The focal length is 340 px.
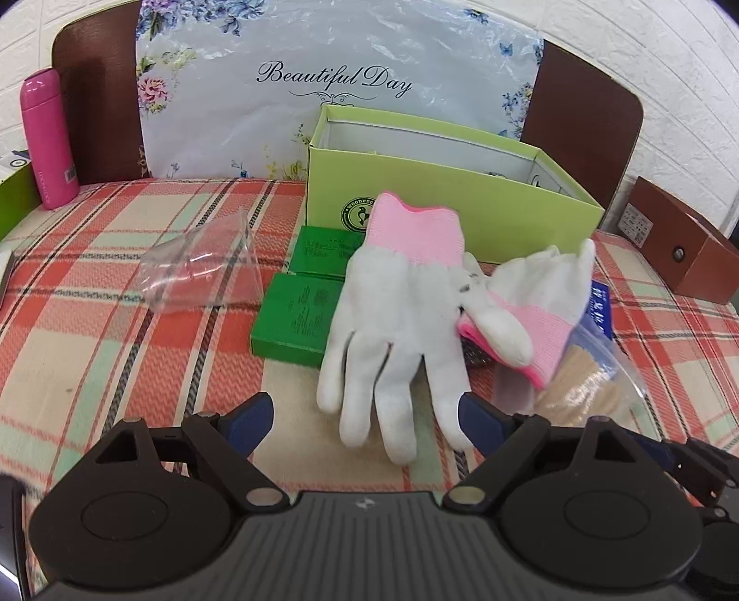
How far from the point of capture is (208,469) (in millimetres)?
70

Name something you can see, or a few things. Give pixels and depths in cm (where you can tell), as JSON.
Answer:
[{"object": "floral board", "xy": [333, 83], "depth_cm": 31.8}, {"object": "pink bottle", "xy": [49, 139]}, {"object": "brown box", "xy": [684, 250]}, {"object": "crumpled clear plastic bag", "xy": [203, 264]}, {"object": "open lime-green box", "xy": [453, 185], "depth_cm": 25.0}]

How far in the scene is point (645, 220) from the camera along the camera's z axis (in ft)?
1.315

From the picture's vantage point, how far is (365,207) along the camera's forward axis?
266mm

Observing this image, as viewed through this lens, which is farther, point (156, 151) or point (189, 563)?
point (156, 151)

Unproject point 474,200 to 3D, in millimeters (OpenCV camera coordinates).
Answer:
(89, -92, 260)

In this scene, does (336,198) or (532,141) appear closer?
(336,198)

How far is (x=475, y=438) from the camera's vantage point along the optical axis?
0.123 metres

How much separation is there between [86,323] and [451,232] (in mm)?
276

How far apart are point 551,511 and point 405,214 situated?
0.204m

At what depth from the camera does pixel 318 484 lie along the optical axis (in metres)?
0.155

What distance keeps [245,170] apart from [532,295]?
0.354 metres

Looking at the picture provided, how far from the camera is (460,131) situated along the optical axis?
0.356m

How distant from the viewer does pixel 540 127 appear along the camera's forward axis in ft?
1.170

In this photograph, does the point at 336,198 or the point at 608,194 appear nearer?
the point at 336,198

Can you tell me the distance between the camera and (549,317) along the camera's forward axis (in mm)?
202

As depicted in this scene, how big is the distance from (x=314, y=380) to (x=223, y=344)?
6.4cm

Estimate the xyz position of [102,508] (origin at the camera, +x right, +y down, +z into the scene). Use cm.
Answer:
(-5.0, 3.7, 4.3)
